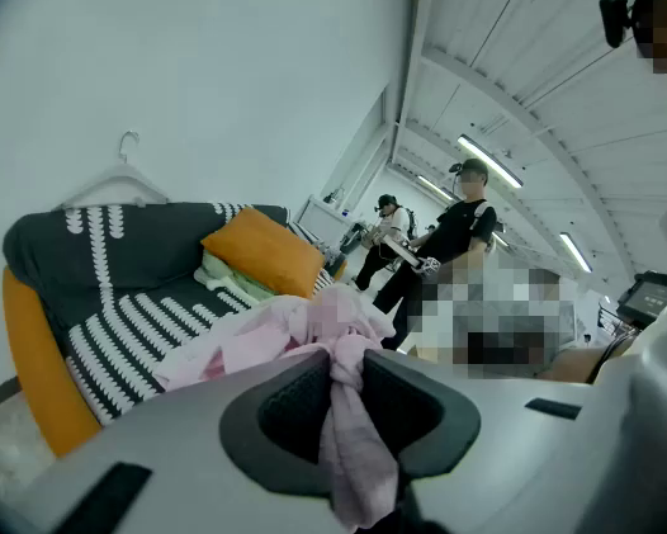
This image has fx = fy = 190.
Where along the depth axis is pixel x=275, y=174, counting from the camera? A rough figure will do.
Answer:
approx. 1115 mm
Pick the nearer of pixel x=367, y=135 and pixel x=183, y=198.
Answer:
pixel x=183, y=198
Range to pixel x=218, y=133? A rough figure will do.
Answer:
approx. 591 mm
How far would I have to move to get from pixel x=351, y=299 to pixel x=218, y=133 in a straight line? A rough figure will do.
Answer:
approx. 850 mm
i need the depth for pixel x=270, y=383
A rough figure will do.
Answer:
approx. 68 mm
